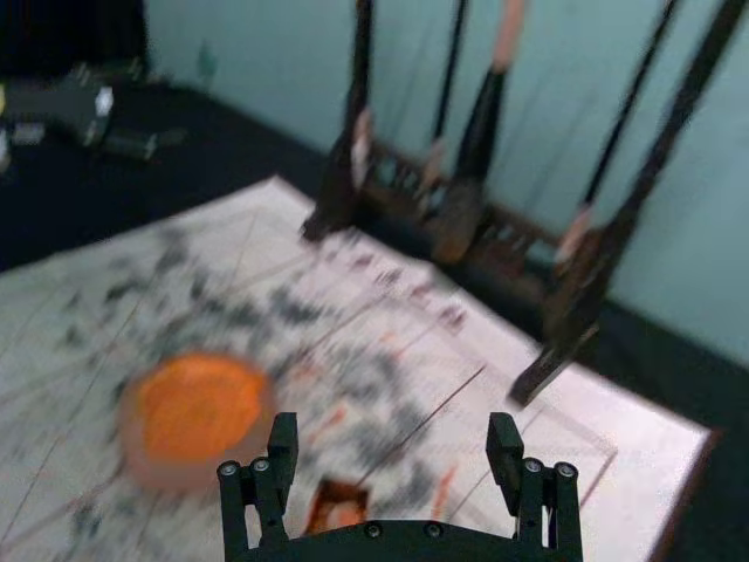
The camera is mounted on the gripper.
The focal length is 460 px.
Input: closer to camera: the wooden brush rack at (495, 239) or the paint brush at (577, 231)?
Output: The paint brush is in front.
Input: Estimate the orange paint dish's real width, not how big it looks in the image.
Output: It measures about 9.0 centimetres.
